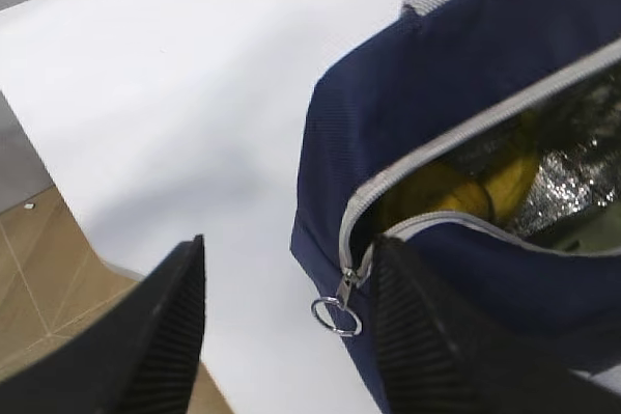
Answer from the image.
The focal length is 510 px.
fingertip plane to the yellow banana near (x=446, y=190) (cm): 16.7
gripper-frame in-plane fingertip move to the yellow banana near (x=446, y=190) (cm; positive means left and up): -9.8, -6.6
